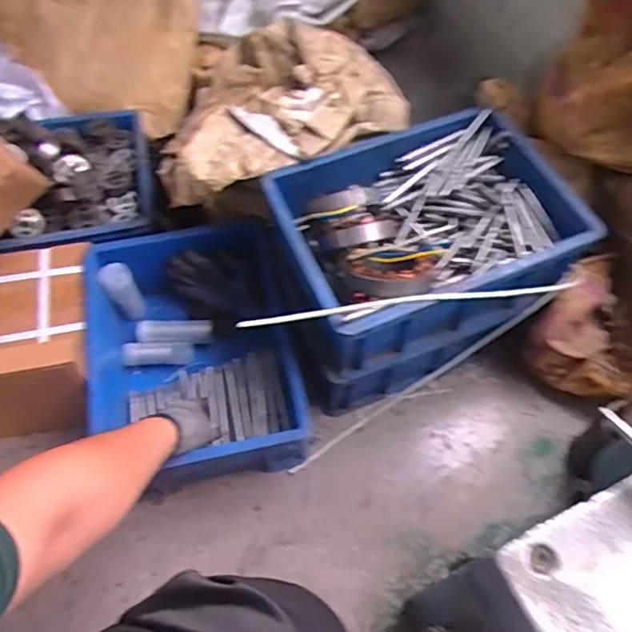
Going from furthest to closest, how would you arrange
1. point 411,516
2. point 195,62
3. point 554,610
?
point 195,62 > point 411,516 > point 554,610

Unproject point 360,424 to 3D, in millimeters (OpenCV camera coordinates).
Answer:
(73, 179, 934)

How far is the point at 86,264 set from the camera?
3.068 feet

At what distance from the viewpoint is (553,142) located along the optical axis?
925 mm

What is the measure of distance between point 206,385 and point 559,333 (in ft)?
1.885

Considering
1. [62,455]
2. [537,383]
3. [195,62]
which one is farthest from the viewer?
[195,62]

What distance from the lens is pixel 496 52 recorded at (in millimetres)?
1332

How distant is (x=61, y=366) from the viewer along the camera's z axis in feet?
2.575

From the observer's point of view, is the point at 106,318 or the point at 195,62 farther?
the point at 195,62

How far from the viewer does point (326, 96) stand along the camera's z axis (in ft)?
2.963

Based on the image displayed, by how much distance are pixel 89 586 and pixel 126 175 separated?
2.236 ft

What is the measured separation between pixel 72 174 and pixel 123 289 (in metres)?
0.218

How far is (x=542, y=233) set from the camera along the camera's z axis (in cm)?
83.5

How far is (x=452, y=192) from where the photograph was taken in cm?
88.2

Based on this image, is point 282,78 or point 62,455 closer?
point 62,455

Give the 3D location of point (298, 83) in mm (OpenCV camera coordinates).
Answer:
(-28, -378, 919)

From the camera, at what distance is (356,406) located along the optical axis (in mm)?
953

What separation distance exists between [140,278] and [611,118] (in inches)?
31.54

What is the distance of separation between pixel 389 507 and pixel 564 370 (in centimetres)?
35.9

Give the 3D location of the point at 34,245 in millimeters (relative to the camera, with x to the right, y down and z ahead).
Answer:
(-468, -118, 940)

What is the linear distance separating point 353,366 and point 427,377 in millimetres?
211

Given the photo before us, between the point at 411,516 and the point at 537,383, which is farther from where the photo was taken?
the point at 537,383

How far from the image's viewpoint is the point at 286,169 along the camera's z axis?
2.738 feet
